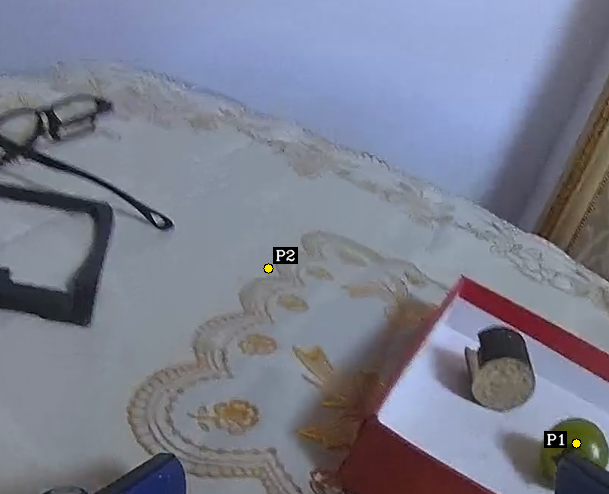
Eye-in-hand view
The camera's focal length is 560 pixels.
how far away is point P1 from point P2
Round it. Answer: 20 cm
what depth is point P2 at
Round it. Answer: 34 cm
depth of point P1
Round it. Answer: 22 cm
